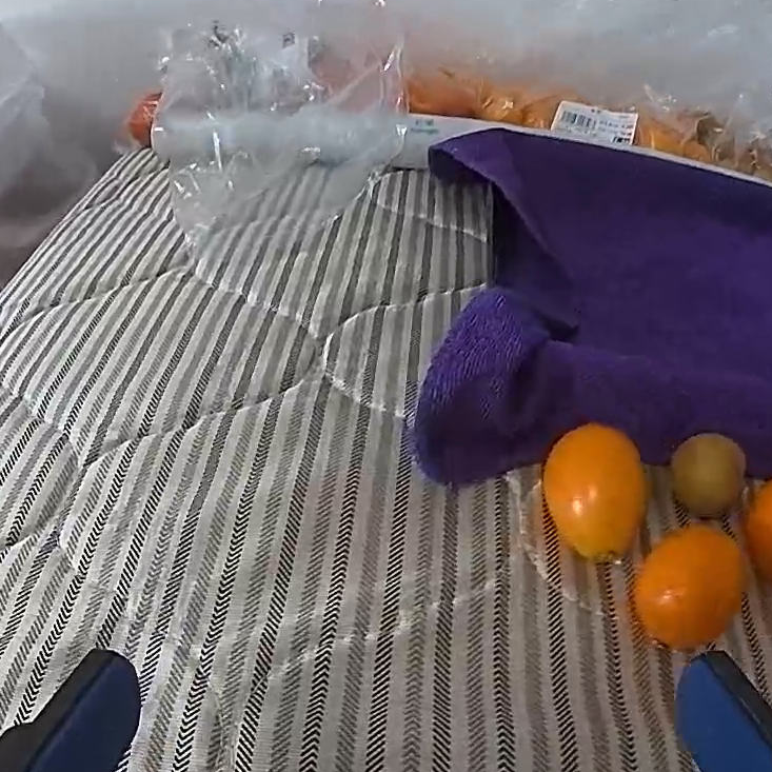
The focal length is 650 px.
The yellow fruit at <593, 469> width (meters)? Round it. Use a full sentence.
Measured across, the yellow fruit at <593, 469> comes to 0.03 m.
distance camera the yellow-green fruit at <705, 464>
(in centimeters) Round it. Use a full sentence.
In camera coordinates, the yellow-green fruit at <705, 464> has a depth of 19 cm.
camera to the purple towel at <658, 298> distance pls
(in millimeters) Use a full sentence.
The purple towel at <658, 298> lies at roughly 278 mm from the camera.
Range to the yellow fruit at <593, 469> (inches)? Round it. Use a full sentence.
Relative to the camera, the yellow fruit at <593, 469> sits at a depth of 7 in.
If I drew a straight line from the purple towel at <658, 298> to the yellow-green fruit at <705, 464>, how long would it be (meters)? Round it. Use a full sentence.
The direct distance between the purple towel at <658, 298> and the yellow-green fruit at <705, 464> works out to 0.12 m.
